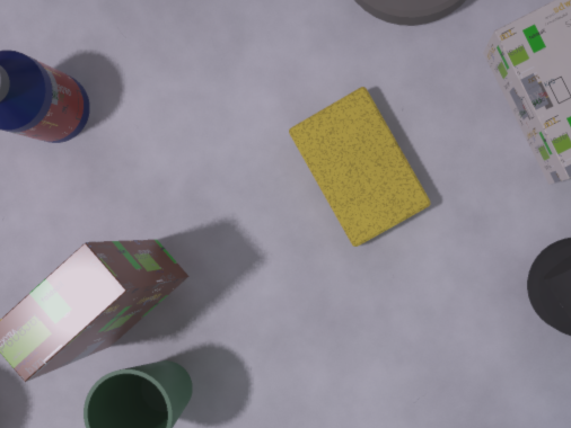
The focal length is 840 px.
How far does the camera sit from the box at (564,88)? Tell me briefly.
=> Close to 23.4 inches.
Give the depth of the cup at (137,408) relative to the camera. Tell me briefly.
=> Somewhere near 26.9 inches.
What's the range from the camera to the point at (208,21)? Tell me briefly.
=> About 27.8 inches from the camera.
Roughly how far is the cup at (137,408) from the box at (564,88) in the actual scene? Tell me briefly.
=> About 16.4 inches apart.
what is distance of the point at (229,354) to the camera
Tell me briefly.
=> Looks like 27.5 inches.
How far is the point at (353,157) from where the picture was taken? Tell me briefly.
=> Close to 26.2 inches.
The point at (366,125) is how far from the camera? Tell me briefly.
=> Looks like 26.1 inches.
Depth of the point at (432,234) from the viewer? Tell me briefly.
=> About 26.8 inches.
